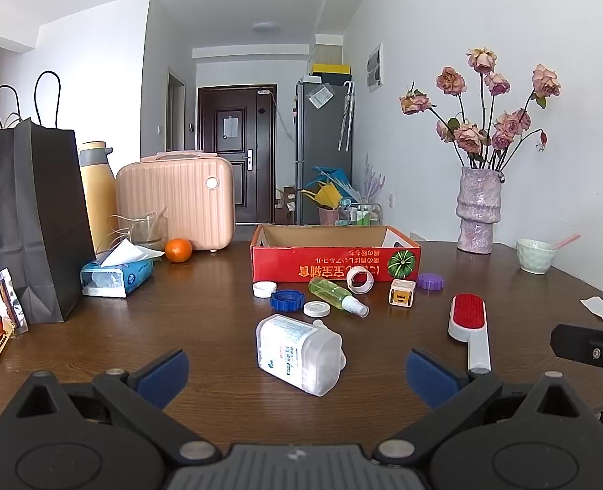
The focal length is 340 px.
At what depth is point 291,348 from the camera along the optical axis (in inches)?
12.61

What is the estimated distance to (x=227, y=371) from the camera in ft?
1.191

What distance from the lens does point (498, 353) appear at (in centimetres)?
38.6

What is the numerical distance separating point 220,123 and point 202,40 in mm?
1315

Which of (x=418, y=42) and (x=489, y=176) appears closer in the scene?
(x=489, y=176)

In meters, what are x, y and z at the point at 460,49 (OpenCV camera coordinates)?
(0.684, -0.856, 1.184)

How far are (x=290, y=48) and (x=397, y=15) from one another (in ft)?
9.575

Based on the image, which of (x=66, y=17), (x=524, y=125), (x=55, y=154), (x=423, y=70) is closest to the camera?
(x=55, y=154)

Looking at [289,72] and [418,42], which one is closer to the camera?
[418,42]

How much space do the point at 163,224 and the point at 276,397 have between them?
0.606m

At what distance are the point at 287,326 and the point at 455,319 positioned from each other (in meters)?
0.249

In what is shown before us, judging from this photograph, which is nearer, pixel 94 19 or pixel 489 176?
pixel 489 176

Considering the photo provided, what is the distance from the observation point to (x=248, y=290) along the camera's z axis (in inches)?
23.61

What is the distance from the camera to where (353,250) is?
63.0cm

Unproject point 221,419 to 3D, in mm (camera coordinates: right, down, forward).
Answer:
(-75, 163, 285)

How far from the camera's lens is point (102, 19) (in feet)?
7.671

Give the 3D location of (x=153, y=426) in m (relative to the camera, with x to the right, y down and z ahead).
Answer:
(-0.033, 0.039, 0.062)

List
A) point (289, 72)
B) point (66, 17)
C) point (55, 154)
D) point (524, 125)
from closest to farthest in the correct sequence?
point (55, 154)
point (524, 125)
point (66, 17)
point (289, 72)

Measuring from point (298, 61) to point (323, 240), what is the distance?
15.177ft

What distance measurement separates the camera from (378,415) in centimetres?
29.2

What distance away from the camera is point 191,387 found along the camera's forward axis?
0.330m

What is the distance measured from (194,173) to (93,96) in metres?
2.707

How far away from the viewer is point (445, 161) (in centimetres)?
148.5
